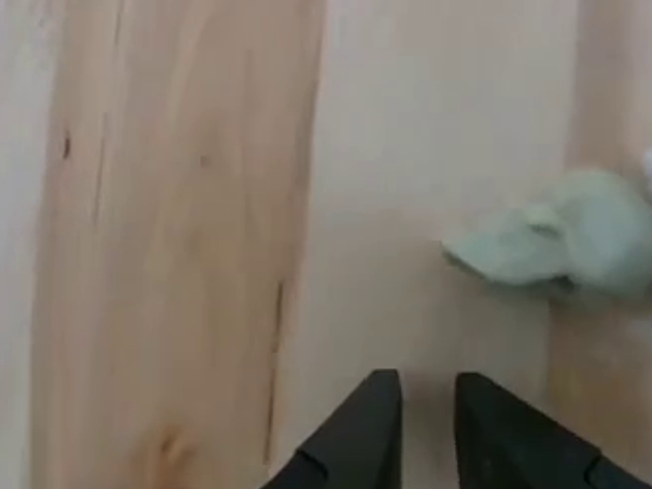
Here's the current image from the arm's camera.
The spot at pixel (x=474, y=145) is at a depth of 11 cm.
The depth of the spot at pixel (x=446, y=213) is 11 cm.
From the lens, the spot at pixel (x=41, y=403) is about 11 cm away.
The z-distance from the camera to the spot at pixel (x=486, y=349) is 11 cm.
The distance from the camera to the spot at pixel (x=614, y=301) is 11 cm.
Relative to the camera, the spot at pixel (x=524, y=345) sits at a depth of 11 cm.
The depth of the spot at pixel (x=500, y=89) is 11 cm.
